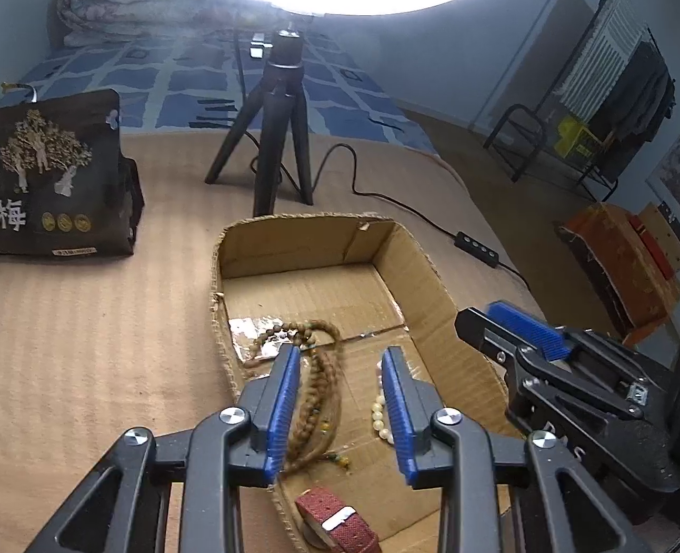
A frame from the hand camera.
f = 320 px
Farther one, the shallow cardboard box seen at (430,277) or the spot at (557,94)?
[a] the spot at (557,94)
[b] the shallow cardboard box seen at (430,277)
a
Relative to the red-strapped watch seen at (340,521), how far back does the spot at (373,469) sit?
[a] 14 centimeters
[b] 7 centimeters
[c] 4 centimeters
b
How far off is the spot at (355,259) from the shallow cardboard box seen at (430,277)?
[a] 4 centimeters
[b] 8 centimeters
b
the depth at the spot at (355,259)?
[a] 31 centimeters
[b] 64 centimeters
a
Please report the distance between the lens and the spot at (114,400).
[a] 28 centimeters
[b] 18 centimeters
b
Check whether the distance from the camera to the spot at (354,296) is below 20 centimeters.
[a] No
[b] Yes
a
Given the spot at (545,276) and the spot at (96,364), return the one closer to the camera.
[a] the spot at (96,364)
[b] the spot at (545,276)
a
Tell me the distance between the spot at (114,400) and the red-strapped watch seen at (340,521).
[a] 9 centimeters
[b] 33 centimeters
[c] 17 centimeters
c
